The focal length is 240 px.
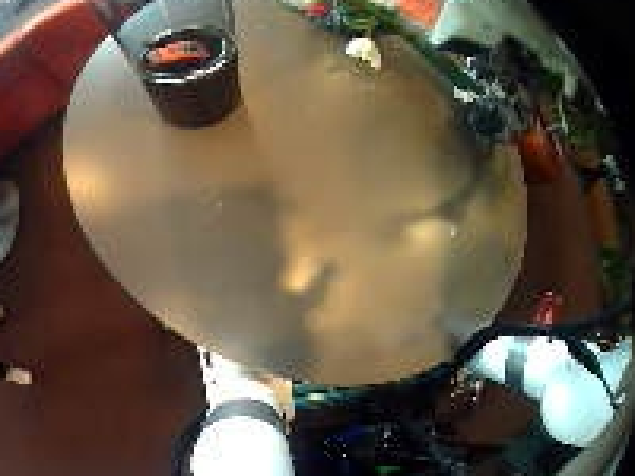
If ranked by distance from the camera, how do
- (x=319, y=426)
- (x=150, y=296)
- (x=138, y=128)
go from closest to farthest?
(x=150, y=296) → (x=138, y=128) → (x=319, y=426)

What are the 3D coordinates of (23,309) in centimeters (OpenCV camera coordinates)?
(-170.0, 31.3, 64.2)

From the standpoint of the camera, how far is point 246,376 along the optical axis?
0.26 m

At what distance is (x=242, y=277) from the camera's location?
0.27 m

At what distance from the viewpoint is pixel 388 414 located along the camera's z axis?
344mm

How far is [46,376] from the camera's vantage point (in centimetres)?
60.3

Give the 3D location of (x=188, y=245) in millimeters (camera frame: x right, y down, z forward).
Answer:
(-152, 4, 260)

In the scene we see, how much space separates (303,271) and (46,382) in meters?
1.74

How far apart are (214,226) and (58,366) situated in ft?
4.98

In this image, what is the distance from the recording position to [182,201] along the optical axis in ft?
0.88

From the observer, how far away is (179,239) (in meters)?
0.26

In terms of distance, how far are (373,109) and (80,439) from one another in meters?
1.99

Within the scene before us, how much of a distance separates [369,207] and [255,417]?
0.28 metres

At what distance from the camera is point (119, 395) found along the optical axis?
76.3cm

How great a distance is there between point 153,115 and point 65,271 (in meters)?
1.28

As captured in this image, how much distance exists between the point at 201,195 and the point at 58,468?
7.128ft

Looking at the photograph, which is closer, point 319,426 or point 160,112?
point 160,112

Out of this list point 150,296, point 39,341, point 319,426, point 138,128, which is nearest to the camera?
point 150,296

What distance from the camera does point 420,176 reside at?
369 millimetres

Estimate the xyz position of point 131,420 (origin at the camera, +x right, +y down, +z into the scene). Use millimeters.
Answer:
(-942, 974, 749)

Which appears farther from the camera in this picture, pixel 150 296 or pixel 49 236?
pixel 49 236

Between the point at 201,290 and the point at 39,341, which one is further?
the point at 39,341

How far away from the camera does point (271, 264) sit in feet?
0.93
